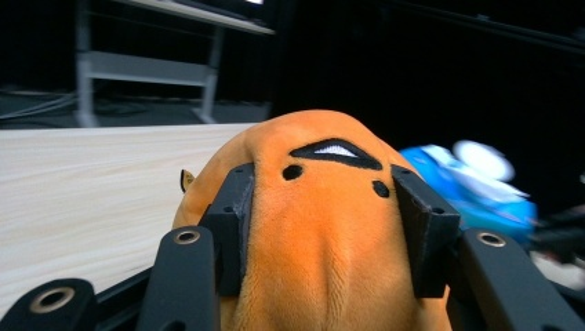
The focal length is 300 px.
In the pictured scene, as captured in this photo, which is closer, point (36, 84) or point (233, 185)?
point (233, 185)

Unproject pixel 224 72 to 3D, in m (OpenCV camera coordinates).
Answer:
(-0.475, -0.650, 2.082)

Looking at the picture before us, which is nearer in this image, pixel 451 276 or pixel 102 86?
pixel 451 276

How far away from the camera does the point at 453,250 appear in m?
0.07

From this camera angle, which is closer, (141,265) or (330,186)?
(330,186)

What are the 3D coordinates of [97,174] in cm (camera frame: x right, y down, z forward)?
(-21.5, 1.0, 32.8)

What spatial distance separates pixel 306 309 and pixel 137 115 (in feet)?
6.78

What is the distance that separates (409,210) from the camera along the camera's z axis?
0.08 meters

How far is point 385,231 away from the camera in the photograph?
3.34 inches

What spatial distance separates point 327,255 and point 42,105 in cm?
224.1

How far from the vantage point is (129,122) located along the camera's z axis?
68.81 inches

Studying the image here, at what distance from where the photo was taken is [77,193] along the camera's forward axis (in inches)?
11.64

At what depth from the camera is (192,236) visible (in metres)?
0.07

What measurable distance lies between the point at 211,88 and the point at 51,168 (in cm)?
182.6

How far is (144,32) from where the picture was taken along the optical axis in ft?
5.89

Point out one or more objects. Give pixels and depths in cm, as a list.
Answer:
- orange plush toy (324, 233): 8.1 cm
- wet wipes pack (469, 186): 40.4 cm

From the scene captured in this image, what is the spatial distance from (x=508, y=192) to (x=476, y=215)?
63mm

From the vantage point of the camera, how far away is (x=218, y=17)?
160.2 cm
